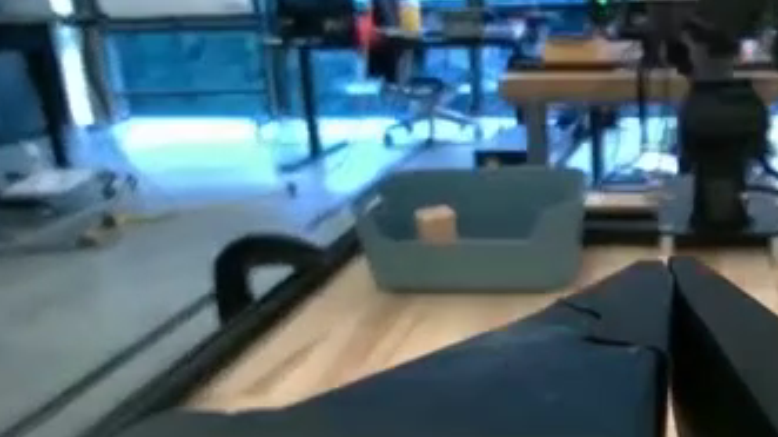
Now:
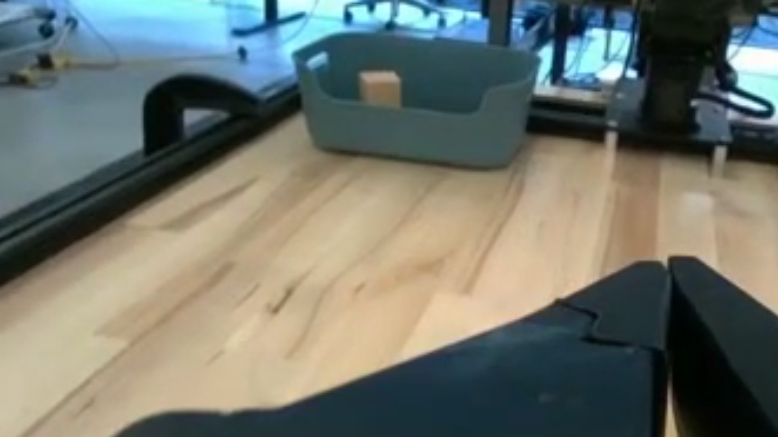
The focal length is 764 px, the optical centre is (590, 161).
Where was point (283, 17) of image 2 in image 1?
[327, 149]
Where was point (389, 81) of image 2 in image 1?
[443, 215]
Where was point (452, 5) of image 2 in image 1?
[486, 114]
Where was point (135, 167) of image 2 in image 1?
[212, 334]
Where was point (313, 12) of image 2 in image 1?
[355, 140]
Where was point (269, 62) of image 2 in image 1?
[317, 194]
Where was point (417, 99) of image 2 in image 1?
[472, 230]
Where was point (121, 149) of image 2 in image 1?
[182, 297]
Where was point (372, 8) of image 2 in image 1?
[410, 128]
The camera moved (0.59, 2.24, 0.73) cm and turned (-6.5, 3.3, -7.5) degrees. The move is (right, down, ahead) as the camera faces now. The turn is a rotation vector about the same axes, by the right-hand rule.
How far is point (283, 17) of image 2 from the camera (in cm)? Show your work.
In image 1: (327, 149)
Lens distortion: small
With the camera's turn undone = (327, 149) rotated by (6.5, -3.3, 7.5) degrees = (283, 22)
Shift in y = 22 - 17 = 5 px, too small to triangulate
Depth ≈ 426.8 cm
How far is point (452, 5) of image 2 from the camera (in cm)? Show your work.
In image 1: (486, 114)
Lens distortion: small
With the camera's turn undone = (486, 114) rotated by (6.5, -3.3, 7.5) degrees = (452, 9)
Shift in y = 9 - 5 = 4 px, too small to triangulate
Depth ≈ 410.9 cm
